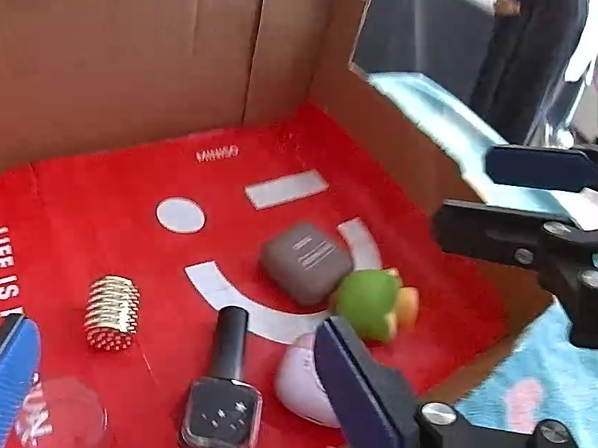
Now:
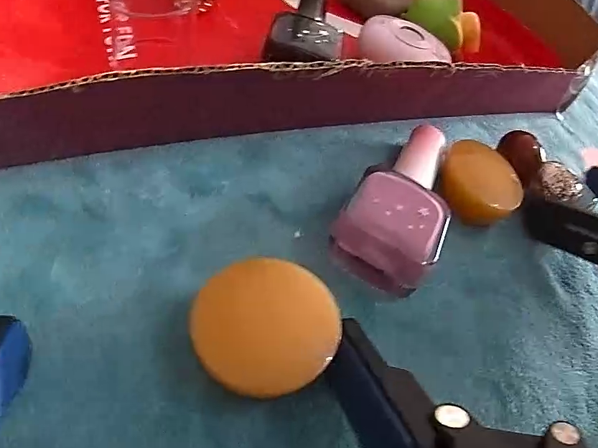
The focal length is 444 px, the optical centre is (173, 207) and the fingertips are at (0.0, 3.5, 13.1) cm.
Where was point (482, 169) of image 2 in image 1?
out of view
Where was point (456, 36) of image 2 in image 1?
[389, 330]
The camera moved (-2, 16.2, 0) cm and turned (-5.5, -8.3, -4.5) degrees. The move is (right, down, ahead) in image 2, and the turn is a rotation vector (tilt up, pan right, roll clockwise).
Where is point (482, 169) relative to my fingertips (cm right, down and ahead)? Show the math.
Same point in image 1: out of view, so can't triangulate
Depth by eye ≈ 15.2 cm
Right of the camera ≈ 12.9 cm
Down from the camera ≈ -1.6 cm
From the fingertips = (right, down, depth) − fingertips = (12.9, -1.6, 15.2) − (0.0, 3.5, 13.1) = (12.9, -5.1, 2.1) cm
Is that point where the fingertips would close? no
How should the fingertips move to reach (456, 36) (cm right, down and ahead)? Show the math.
Same point in image 1: (389, 330)
Lens distortion: too large to triangulate
Depth by eye ≈ 21.0 cm
Right of the camera ≈ 16.9 cm
Down from the camera ≈ -10.1 cm
From the fingertips = (right, down, depth) − fingertips = (16.9, -10.1, 21.0) − (0.0, 3.5, 13.1) = (16.9, -13.6, 7.9) cm
Is that point where the fingertips would close? no
